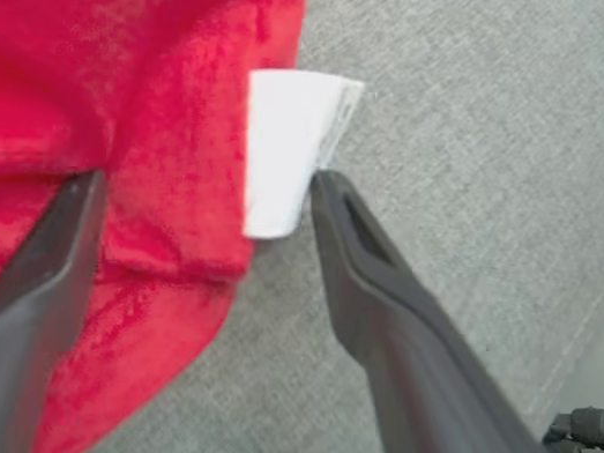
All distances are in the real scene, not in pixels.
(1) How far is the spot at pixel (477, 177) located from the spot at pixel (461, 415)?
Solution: It comes to 8.1 cm.
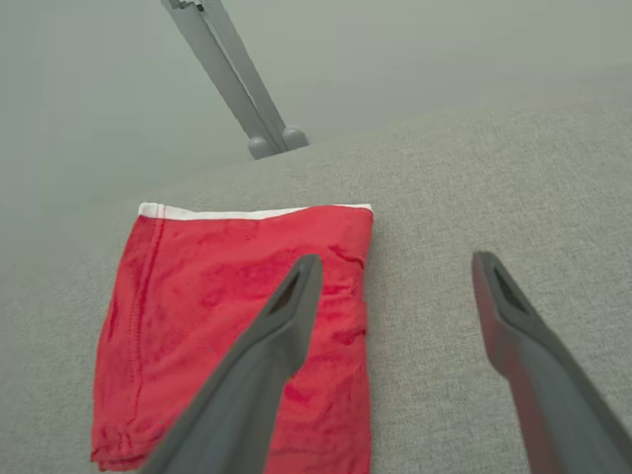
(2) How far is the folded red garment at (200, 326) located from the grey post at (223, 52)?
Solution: It comes to 52.2 cm.
